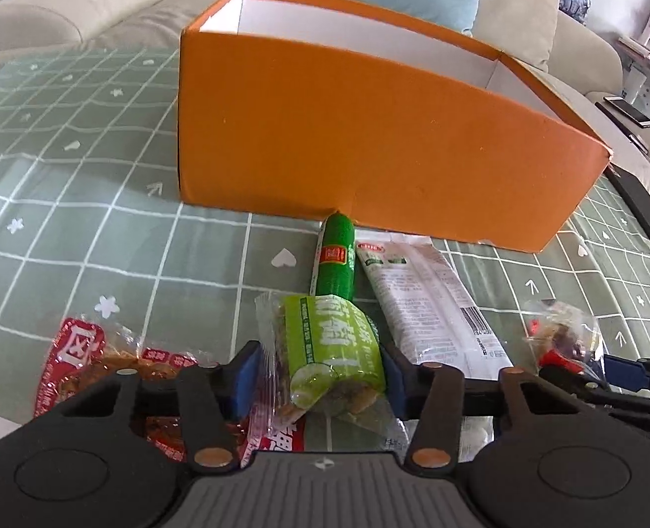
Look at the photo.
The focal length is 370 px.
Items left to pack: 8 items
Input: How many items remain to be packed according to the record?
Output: 8 items
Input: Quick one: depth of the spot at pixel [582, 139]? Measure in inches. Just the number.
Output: 7.7
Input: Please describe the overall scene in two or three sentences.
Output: A grey-green cloth with white grid lines and small white shapes covers the surface, and several packaged items lie on it in front of an open orange box. Black gripper parts occupy the foreground. Light-coloured upholstered seating and cushions are visible in the background.
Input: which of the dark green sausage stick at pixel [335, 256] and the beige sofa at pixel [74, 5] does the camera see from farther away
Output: beige sofa
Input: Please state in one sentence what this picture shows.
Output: The picture shows a black gripper in front of several packaged items and an open orange box on a patterned green cloth.
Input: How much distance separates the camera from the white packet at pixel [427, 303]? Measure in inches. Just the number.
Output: 7.3
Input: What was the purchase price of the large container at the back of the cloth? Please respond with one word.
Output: Unknown
